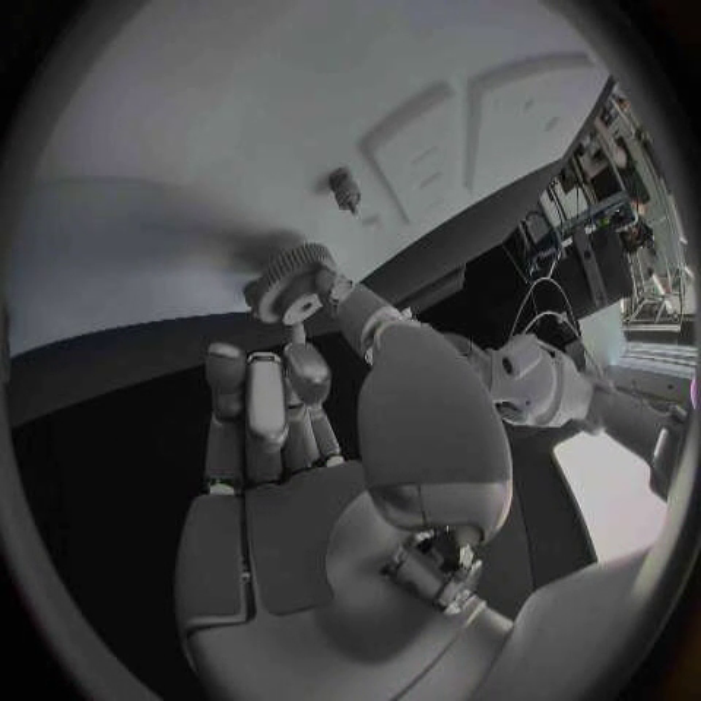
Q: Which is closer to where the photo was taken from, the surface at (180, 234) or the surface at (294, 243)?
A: That would be the surface at (180, 234).
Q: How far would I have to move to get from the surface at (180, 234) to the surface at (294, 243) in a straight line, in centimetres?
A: It comes to 7.6 cm.
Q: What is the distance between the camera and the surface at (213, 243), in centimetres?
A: It's 8.9 cm away.
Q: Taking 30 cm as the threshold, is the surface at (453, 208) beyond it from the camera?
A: No.
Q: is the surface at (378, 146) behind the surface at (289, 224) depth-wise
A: No.
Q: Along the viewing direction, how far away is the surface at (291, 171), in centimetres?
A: The depth is 7.6 cm.
